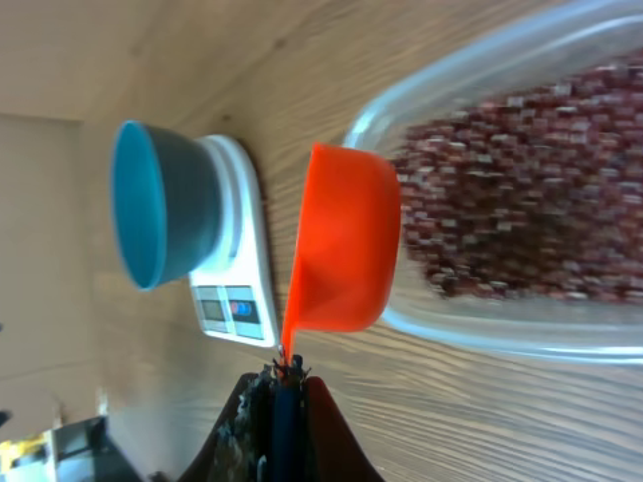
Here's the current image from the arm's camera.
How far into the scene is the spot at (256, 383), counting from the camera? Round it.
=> 8 centimetres
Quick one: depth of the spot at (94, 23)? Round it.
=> 64 centimetres
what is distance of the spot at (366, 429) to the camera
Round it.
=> 34 centimetres
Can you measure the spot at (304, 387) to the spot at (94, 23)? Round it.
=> 74 centimetres
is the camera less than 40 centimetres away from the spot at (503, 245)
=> yep
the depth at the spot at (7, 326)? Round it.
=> 96 centimetres
